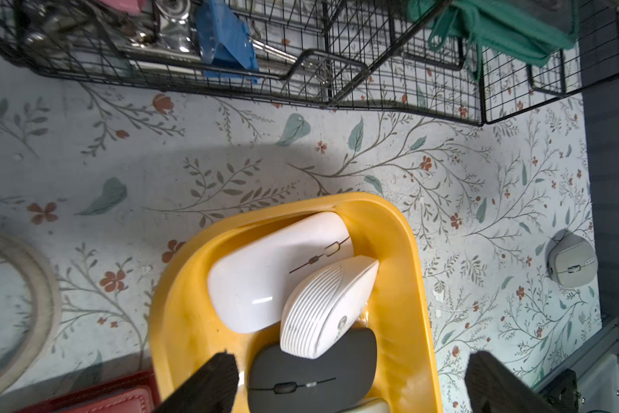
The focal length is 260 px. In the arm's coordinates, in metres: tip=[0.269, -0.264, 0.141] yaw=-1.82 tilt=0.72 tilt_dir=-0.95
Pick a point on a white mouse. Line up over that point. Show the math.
White mouse: pixel (256, 275)
Where the gripper would land: (289, 313)
Error right in the image ≈ -0.014 m
Error up in the image ≈ 0.018 m
Image right, in the arm's axes = (cos(yaw), sin(yaw)) = (cos(-1.82), sin(-1.82)) = (-0.247, -0.969)
Image up, in the arm's axes = (-sin(yaw), cos(yaw)) = (0.969, -0.247)
Move = error right * image right + error up * image up = -0.014 * (-0.247, -0.969) + 0.018 * (0.969, -0.247) = (0.021, 0.009) m
New position = tip + move = (0.269, -0.264) + (0.021, 0.009) = (0.290, -0.255) m
Length of the move = sqrt(0.021^2 + 0.009^2) = 0.023 m
Lined up before moving (within 0.02 m)? 0.023 >= 0.02, so no
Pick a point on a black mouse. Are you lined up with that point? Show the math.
Black mouse: pixel (297, 389)
Where the gripper would land: (289, 313)
Error right in the image ≈ 0.017 m
Error up in the image ≈ -0.060 m
Image right, in the arm's axes = (cos(yaw), sin(yaw)) = (cos(-1.82), sin(-1.82)) = (-0.247, -0.969)
Image up, in the arm's axes = (-sin(yaw), cos(yaw)) = (0.969, -0.247)
Move = error right * image right + error up * image up = 0.017 * (-0.247, -0.969) + (-0.060) * (0.969, -0.247) = (-0.062, -0.002) m
New position = tip + move = (0.269, -0.264) + (-0.062, -0.002) = (0.207, -0.266) m
Length of the move = sqrt((-0.062)^2 + (-0.002)^2) = 0.062 m
Lined up (within 0.02 m)? 0.062 >= 0.02, so no
